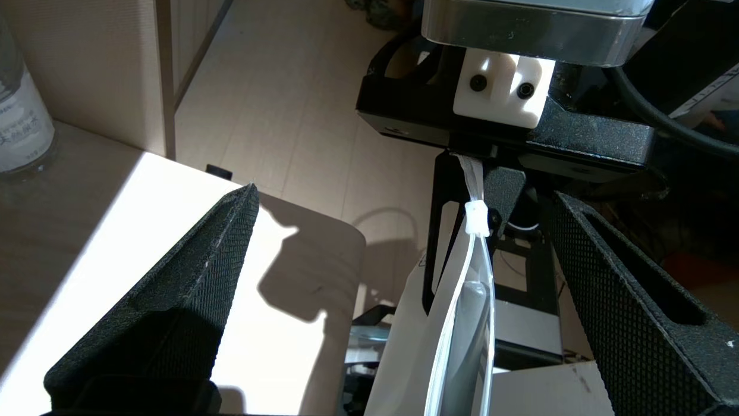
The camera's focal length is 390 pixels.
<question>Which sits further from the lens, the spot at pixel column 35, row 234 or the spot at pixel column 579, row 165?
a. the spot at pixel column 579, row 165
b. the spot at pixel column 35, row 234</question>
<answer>b.</answer>
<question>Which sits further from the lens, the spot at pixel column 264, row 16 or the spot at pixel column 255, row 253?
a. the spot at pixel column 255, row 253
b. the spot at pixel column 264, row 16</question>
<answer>b.</answer>
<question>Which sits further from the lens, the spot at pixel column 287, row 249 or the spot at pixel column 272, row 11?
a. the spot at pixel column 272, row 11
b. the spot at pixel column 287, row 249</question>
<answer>a.</answer>
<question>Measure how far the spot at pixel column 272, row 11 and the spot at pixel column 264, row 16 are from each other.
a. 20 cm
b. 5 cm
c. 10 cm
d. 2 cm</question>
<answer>b.</answer>
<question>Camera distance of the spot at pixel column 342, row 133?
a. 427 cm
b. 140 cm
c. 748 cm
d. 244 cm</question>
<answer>b.</answer>
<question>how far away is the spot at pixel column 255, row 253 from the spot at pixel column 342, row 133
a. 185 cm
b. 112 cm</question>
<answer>b.</answer>
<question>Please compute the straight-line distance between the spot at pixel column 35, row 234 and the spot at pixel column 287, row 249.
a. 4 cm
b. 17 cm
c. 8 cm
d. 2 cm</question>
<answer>b.</answer>
